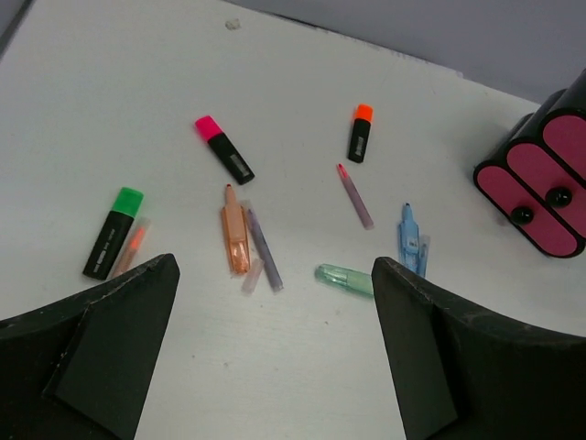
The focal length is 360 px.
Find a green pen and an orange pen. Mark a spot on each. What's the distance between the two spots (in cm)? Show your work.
Green pen: at (354, 281), depth ≈ 44.6 cm
Orange pen: at (233, 213), depth ≈ 43.4 cm
Difference across the image ≈ 17.1 cm
Depth difference = 44.6 - 43.4 = 1.2 cm
Distance = √(difference across the image² + depth difference²) = √(17.1² + 1.2²) = 17.1 cm
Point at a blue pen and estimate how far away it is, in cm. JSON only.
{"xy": [407, 226], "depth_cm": 50.1}
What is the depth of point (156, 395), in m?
0.344
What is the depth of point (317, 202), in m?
0.489
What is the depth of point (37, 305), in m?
0.347
